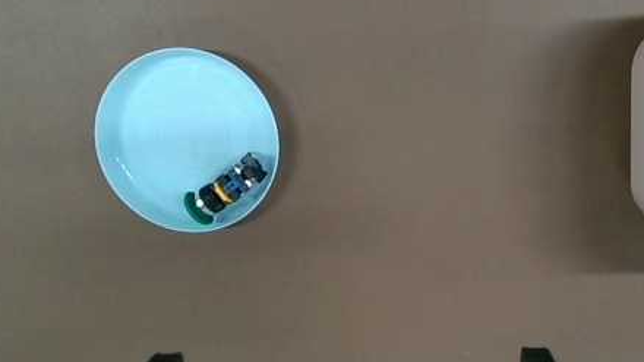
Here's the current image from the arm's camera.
width (the light blue plate) = 0.185 m
